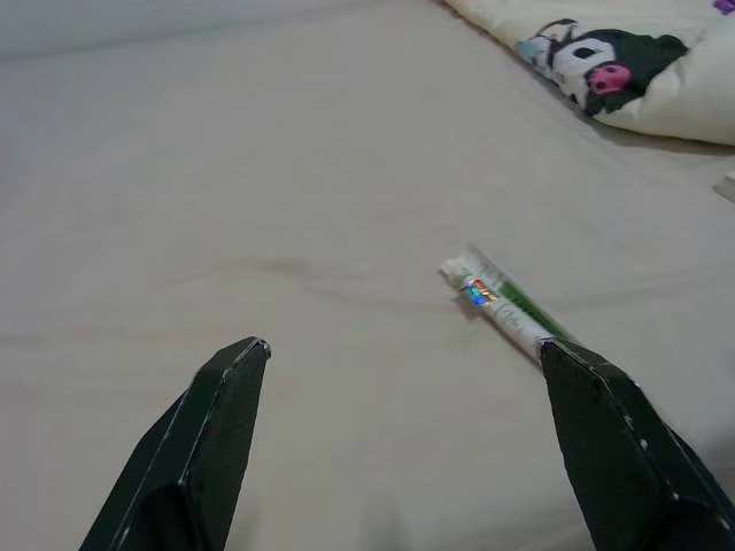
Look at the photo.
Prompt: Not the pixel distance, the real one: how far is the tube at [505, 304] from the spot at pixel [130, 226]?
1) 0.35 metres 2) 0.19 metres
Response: 1

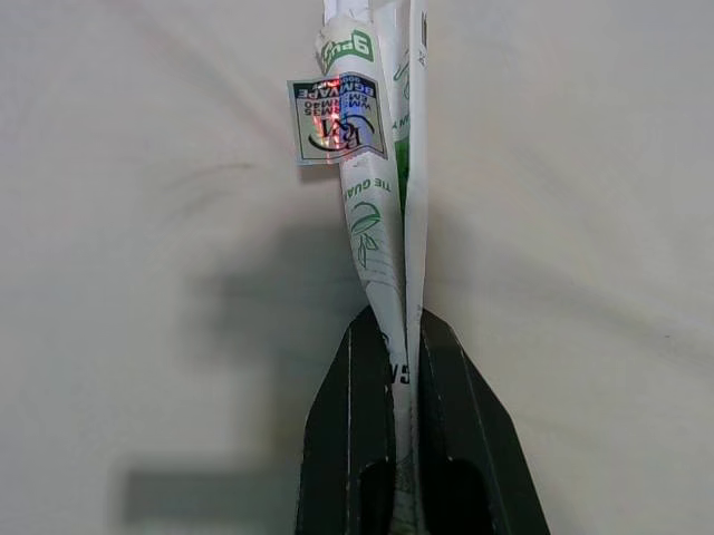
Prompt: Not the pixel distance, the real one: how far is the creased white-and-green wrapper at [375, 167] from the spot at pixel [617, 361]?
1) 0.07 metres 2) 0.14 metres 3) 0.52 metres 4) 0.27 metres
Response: 1

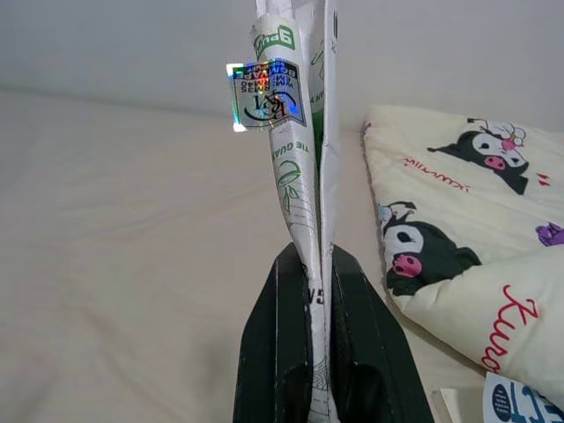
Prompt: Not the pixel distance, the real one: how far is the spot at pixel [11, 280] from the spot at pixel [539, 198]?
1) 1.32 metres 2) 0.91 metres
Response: 2

